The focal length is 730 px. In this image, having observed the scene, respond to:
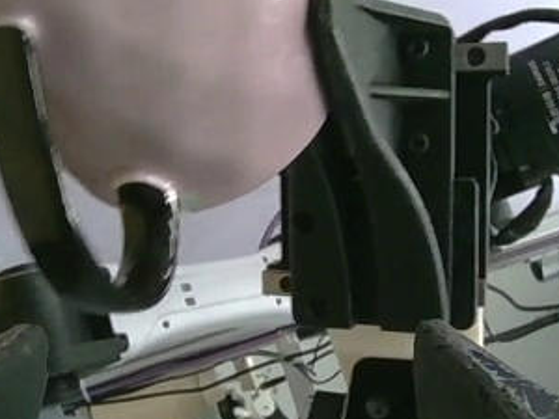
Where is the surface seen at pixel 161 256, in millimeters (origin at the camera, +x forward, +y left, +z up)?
(168, 27, -11)

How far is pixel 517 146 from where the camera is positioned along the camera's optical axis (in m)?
0.301

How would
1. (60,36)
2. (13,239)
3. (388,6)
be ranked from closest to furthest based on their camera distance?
(60,36)
(388,6)
(13,239)

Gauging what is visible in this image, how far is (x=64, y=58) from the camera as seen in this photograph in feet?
0.435

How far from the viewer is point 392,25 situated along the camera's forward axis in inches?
8.17

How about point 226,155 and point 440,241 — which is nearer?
point 226,155

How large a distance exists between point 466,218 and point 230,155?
3.87 inches

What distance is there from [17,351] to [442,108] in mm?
148

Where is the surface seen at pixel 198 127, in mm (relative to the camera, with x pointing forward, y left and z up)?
(158, 18, 18)

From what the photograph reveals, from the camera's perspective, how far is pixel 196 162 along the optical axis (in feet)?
0.548

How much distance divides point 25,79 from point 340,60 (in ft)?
0.250

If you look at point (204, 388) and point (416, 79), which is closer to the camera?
point (416, 79)

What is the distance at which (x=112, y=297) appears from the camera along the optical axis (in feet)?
0.502

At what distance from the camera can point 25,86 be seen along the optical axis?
0.412 feet

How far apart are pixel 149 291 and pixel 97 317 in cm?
31.5

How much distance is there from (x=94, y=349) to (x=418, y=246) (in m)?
0.285

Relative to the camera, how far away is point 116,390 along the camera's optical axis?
2.723ft

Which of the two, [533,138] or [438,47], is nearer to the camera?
[438,47]

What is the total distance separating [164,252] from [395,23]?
0.095 metres

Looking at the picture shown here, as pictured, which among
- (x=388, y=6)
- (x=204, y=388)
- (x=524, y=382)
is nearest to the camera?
(x=524, y=382)

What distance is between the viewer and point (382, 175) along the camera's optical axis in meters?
0.203

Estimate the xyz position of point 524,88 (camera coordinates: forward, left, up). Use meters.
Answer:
(0.297, -0.100, 0.049)

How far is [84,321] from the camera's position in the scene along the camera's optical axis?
0.451 m
